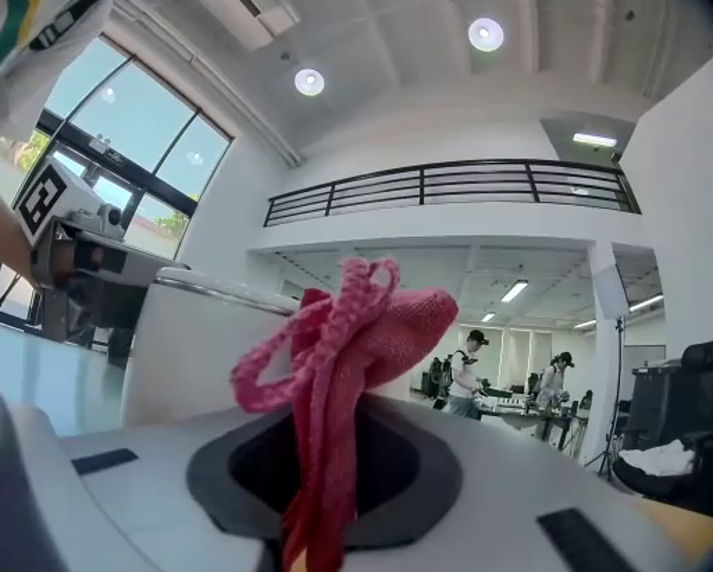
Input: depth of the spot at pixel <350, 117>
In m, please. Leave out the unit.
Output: 3.90
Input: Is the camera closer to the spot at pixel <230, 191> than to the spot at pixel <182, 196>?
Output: No.
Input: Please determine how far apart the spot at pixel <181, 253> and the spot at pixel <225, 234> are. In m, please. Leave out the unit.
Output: 0.90
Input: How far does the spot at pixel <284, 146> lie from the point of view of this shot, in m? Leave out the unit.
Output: 4.00
